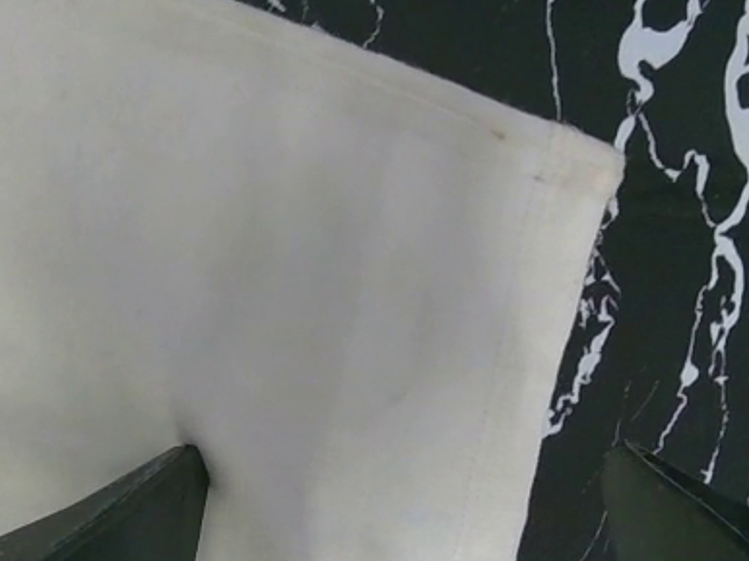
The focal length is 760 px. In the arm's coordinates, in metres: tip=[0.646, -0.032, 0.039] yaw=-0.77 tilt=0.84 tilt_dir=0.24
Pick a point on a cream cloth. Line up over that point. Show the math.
Cream cloth: at (109, 216)
Spot straight below the gripper: (349, 434)
Error right in the image ~ -0.047 m
Error up in the image ~ 0.047 m
Image right, in the arm's axes = (cos(yaw), sin(yaw)) = (cos(-0.77), sin(-0.77)) = (0.718, -0.696)
Image up, in the arm's axes = (-sin(yaw), cos(yaw)) = (0.696, 0.718)
Move = error right * image right + error up * image up = -0.047 * (0.718, -0.696) + 0.047 * (0.696, 0.718) = (-0.001, 0.066) m
Target = tip + move = (0.646, -0.032) + (-0.001, 0.066) = (0.645, 0.034) m
Length of the move = sqrt((-0.001)**2 + 0.066**2) = 0.066 m
Already lined up (within 0.02 m)? 0.066 >= 0.02, so no
